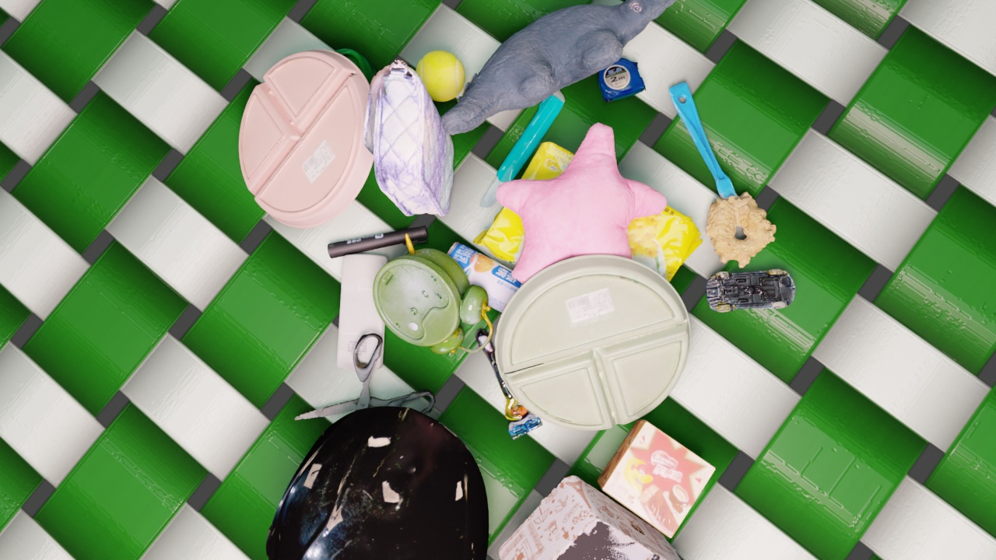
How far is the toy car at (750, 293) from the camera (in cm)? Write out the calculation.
Edge pixels: (705, 292), (795, 289)
Physical size across the view: about 11.0 cm
Size in the image = sqrt((795 - 705)^2 + (292 - 289)^2) = 90 px
Focal length: about 710 px
Depth = focal length * physical size / size in the image = 710 * 11.0 / 90 = 86.8 cm
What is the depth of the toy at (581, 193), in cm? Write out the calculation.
Edge pixels: (514, 277), (653, 188)
Physical size across the view: about 18.9 cm
Size in the image = sqrt((653 - 514)^2 + (277 - 188)^2) = 165 px
Depth = focal length * physical size / size in the image = 710 * 18.9 / 165 = 81.3 cm
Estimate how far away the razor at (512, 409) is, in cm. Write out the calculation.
Edge pixels: (476, 333), (534, 429)
Physical size across the view: about 14.1 cm
Size in the image = sqrt((534 - 476)^2 + (429 - 333)^2) = 112 px
Depth = focal length * physical size / size in the image = 710 * 14.1 / 112 = 89.4 cm
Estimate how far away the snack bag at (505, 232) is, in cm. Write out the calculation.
Edge pixels: (522, 174), (683, 264)
Physical size across the view: about 22.9 cm
Size in the image = sqrt((683 - 522)^2 + (264 - 174)^2) = 184 px
Depth = focal length * physical size / size in the image = 710 * 22.9 / 184 = 88.4 cm
